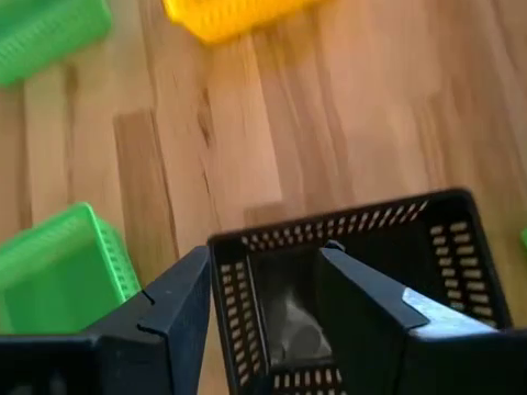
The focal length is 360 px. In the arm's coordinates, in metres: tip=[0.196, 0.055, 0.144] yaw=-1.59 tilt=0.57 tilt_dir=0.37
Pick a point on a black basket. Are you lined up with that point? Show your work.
Black basket: pixel (414, 236)
Going straight down, the gripper lands at: (296, 258)
Error right in the picture: about 0.081 m
Error up in the picture: about 0.015 m
Picture right, in the arm's axes = (cos(yaw), sin(yaw)) = (cos(-1.59), sin(-1.59)) = (-0.019, -1.000)
Picture up, in the arm's axes = (-sin(yaw), cos(yaw)) = (1.000, -0.019)
Move = error right * picture right + error up * picture up = 0.081 * (-0.019, -1.000) + 0.015 * (1.000, -0.019) = (0.013, -0.081) m
Goal = tip + move = (0.196, 0.055) + (0.013, -0.081) = (0.209, -0.026) m
Distance to move = sqrt(0.013^2 + (-0.081)^2) = 0.082 m
Lined up (within 0.02 m)? 0.082 >= 0.02, so no
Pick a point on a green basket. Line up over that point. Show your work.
Green basket: pixel (25, 23)
Going straight down, the gripper lands at: (296, 258)
Error right in the picture: about -0.203 m
Error up in the picture: about 0.183 m
Picture right, in the arm's axes = (cos(yaw), sin(yaw)) = (cos(-1.59), sin(-1.59)) = (-0.019, -1.000)
Picture up, in the arm's axes = (-sin(yaw), cos(yaw)) = (1.000, -0.019)
Move = error right * picture right + error up * picture up = -0.203 * (-0.019, -1.000) + 0.183 * (1.000, -0.019) = (0.187, 0.200) m
Goal = tip + move = (0.196, 0.055) + (0.187, 0.200) = (0.383, 0.255) m
Distance to move = sqrt(0.187^2 + 0.200^2) = 0.274 m
Already lined up (within 0.02 m)? 0.274 >= 0.02, so no
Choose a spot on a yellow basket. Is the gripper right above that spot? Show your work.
Yellow basket: pixel (216, 20)
Going straight down, the gripper lands at: (296, 258)
Error right in the picture: about -0.051 m
Error up in the picture: about 0.176 m
Picture right, in the arm's axes = (cos(yaw), sin(yaw)) = (cos(-1.59), sin(-1.59)) = (-0.019, -1.000)
Picture up, in the arm's axes = (-sin(yaw), cos(yaw)) = (1.000, -0.019)
Move = error right * picture right + error up * picture up = -0.051 * (-0.019, -1.000) + 0.176 * (1.000, -0.019) = (0.177, 0.048) m
Goal = tip + move = (0.196, 0.055) + (0.177, 0.048) = (0.373, 0.103) m
Distance to move = sqrt(0.177^2 + 0.048^2) = 0.183 m
Lined up (within 0.02 m)? 0.183 >= 0.02, so no
